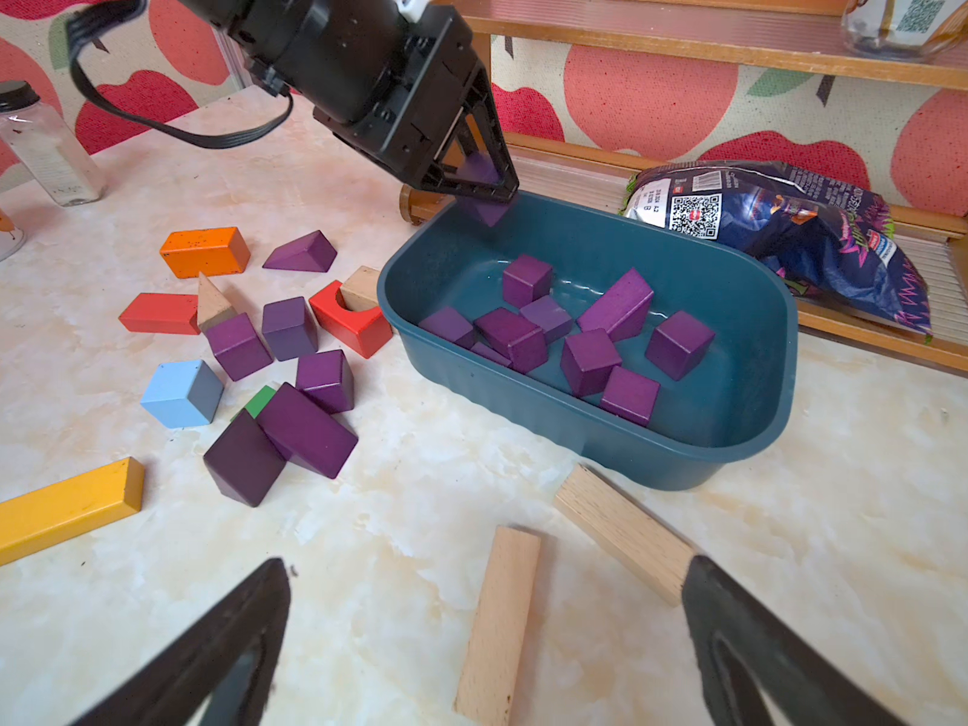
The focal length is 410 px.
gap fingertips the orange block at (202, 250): 15.0 inches
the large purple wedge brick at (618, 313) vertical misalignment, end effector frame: down by 0.9 inches
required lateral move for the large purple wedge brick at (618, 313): right
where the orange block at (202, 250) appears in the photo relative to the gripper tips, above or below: above
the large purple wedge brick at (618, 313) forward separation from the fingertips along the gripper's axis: 8.5 inches
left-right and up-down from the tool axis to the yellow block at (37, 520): left by 9.7 inches / down by 3.6 inches
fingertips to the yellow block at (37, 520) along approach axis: 3.8 inches
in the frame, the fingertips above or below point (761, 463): below
